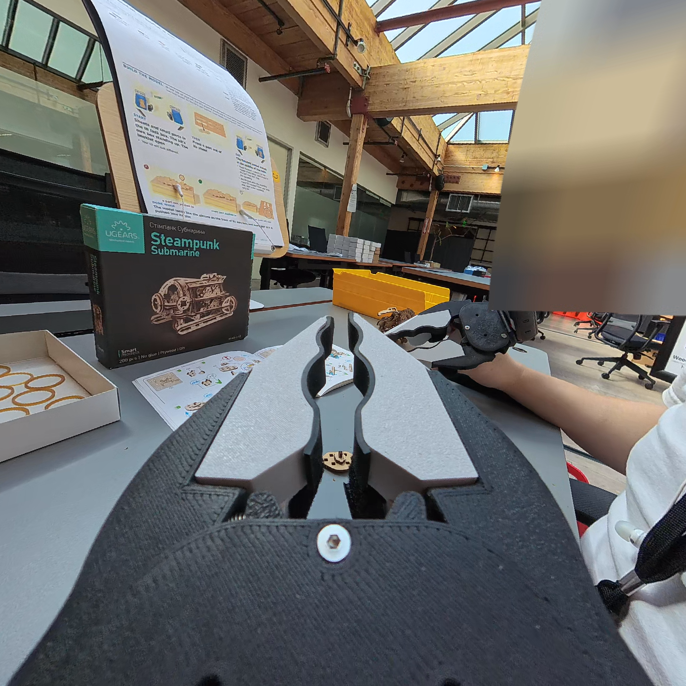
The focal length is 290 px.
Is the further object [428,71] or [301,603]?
[428,71]

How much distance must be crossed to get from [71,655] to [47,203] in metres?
1.409

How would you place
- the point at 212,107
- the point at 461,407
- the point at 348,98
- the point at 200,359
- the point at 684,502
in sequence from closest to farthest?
1. the point at 461,407
2. the point at 684,502
3. the point at 200,359
4. the point at 212,107
5. the point at 348,98

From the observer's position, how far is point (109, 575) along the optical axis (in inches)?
1.96

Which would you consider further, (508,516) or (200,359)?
(200,359)

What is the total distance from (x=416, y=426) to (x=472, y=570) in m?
0.033

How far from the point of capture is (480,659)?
0.126 ft

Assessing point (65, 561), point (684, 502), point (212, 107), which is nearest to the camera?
point (65, 561)

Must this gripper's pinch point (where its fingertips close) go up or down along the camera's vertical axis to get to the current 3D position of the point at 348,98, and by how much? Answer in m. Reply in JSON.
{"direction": "up", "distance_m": 3.851}

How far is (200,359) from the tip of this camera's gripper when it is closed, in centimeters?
28.0

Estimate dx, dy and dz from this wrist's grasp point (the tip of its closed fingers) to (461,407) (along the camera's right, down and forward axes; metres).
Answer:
(0.034, 0.033, -0.071)

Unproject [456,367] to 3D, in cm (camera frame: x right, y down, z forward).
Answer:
(13.7, 3.0, 34.8)

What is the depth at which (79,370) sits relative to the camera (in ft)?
0.929

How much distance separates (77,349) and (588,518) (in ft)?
2.334

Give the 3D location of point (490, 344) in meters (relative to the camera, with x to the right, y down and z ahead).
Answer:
(0.177, 0.001, 0.345)

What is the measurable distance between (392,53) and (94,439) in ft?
21.782

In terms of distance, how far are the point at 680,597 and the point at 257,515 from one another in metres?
0.262

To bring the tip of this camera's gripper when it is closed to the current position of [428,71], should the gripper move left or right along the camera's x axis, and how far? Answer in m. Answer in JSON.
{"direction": "right", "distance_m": 1.175}

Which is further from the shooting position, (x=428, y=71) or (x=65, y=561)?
(x=428, y=71)

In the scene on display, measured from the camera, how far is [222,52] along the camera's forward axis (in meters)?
3.793

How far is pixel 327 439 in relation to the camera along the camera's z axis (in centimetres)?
27.9

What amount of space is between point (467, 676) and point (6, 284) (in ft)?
5.056

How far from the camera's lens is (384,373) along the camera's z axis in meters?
0.095

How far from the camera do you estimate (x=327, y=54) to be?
391.8cm

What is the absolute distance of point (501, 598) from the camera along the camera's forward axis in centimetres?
4.4

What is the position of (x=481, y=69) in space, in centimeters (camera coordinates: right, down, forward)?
(176.0, -349.1, 366.9)

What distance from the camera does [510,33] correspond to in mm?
4472
